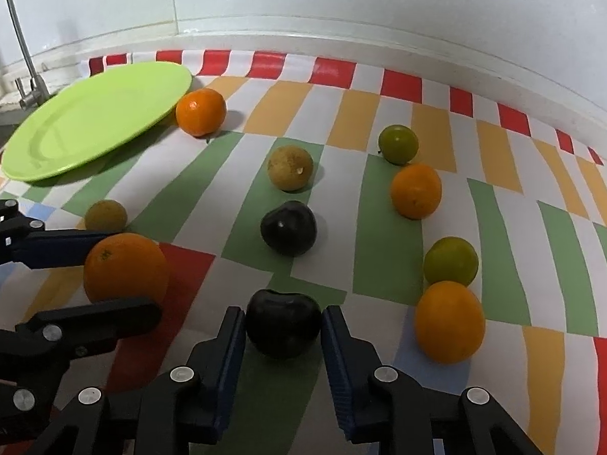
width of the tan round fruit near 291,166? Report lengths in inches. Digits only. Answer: 1.0
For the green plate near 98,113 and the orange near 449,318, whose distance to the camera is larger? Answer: green plate
